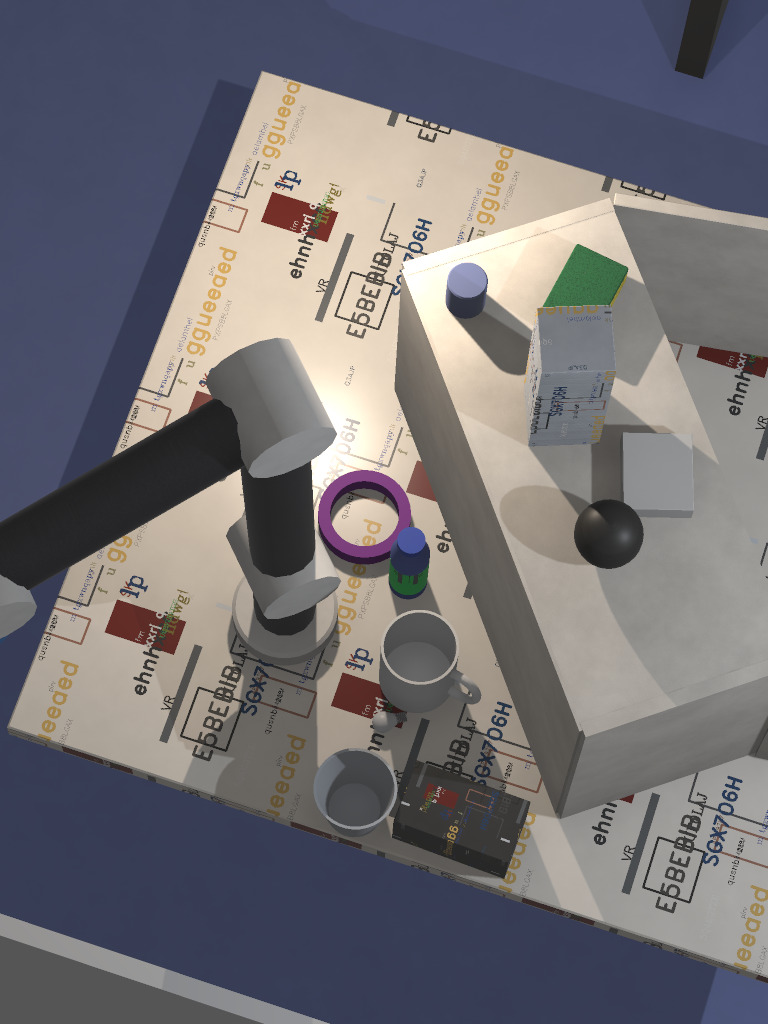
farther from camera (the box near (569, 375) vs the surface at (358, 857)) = the surface at (358, 857)
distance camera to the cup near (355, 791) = 327 centimeters
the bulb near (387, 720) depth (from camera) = 328 centimeters
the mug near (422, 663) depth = 332 centimeters
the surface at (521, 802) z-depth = 320 centimeters
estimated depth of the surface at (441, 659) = 332 centimeters
